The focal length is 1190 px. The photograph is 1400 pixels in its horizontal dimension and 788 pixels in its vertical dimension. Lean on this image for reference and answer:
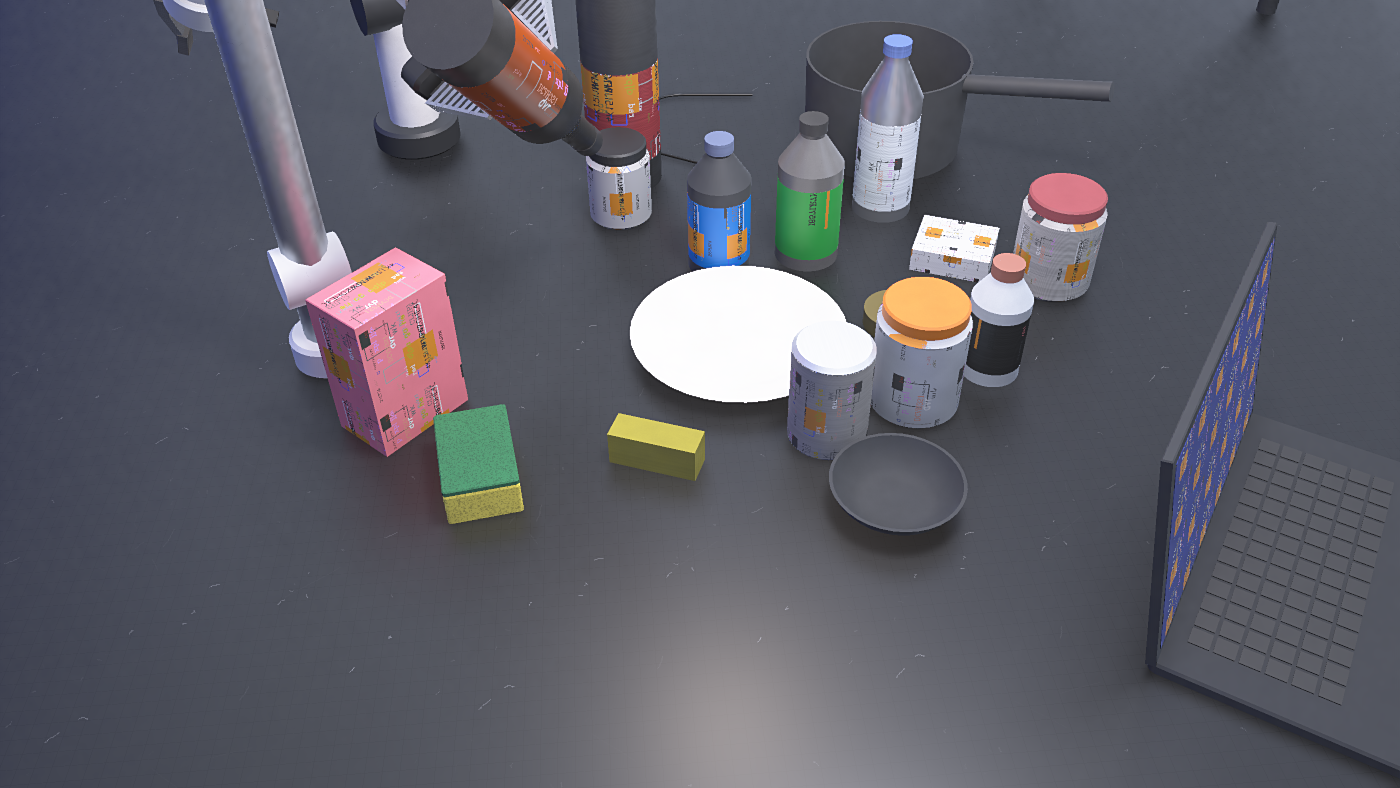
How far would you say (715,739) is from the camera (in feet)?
2.861

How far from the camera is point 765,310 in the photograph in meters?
1.248

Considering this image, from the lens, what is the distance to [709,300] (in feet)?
4.118

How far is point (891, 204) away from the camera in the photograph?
53.55 inches

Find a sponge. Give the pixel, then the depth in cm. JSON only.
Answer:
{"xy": [477, 464], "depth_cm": 103.0}

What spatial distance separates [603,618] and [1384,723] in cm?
58.3

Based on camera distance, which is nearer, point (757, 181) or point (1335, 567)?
point (1335, 567)

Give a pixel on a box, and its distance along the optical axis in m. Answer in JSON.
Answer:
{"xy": [954, 248], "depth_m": 1.286}

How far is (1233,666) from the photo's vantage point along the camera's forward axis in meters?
0.901

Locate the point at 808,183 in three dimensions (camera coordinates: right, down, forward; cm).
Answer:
(11.2, -21.8, 123.2)

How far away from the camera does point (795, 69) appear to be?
1664mm

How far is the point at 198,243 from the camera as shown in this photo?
1.357 m

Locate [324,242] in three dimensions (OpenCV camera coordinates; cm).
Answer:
(-34.9, -14.1, 110.9)

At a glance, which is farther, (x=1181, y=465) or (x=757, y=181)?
(x=757, y=181)

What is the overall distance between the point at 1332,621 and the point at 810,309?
0.553m

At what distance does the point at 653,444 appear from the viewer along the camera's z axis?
1.054 metres

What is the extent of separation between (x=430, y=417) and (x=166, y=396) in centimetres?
27.1

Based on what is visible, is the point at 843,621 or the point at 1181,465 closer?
the point at 1181,465

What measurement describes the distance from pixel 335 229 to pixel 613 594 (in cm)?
64.0
